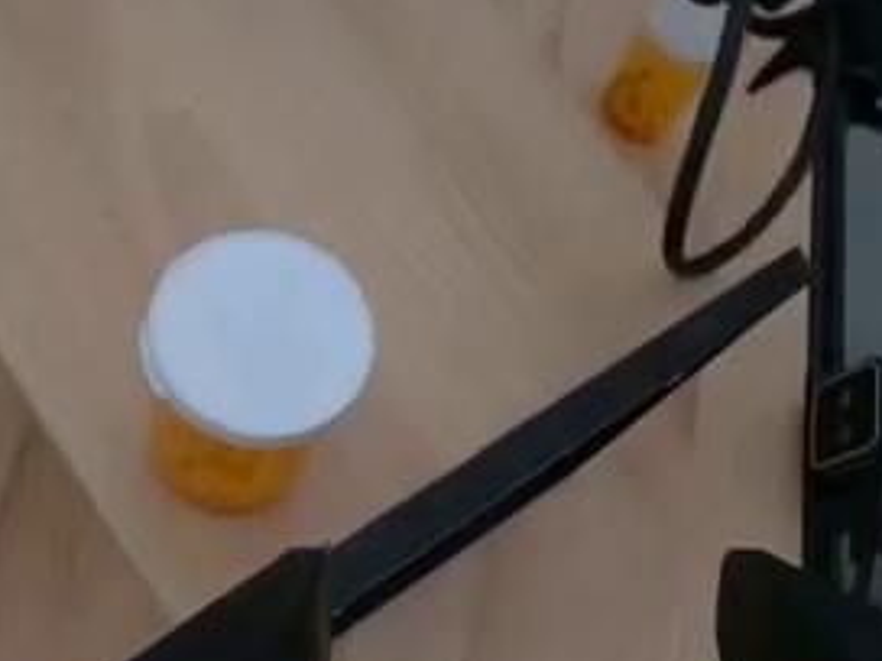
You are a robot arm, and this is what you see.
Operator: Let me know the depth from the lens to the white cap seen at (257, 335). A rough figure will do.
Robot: About 21 cm.
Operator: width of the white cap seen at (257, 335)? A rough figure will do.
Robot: The white cap seen at (257, 335): about 4 cm.
